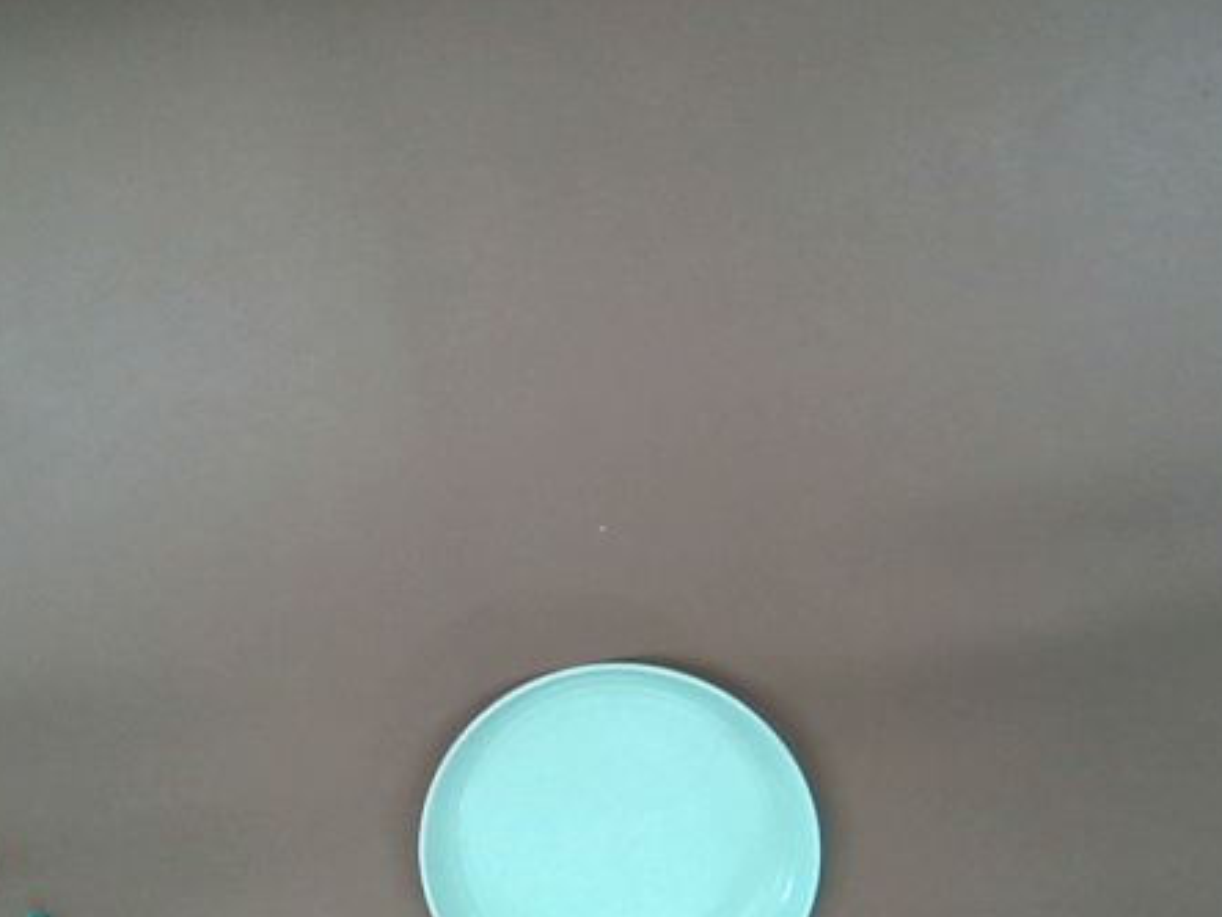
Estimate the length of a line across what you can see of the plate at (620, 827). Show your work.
Physical span ≈ 19.8 cm
Edges: (419, 850), (818, 850)
Span in the image = 818 - 419 = 399 px
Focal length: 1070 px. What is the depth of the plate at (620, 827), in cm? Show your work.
Distance = focal length * physical span / span in the image = 1070 * 19.8 / 399 = 53.1 cm
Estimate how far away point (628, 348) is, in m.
0.504
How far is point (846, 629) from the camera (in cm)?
52.2
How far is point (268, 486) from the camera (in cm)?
52.8
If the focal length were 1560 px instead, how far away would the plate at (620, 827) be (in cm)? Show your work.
Distance = focal length * physical span / span in the image = 1560 * 19.8 / 399 = 77.4 cm
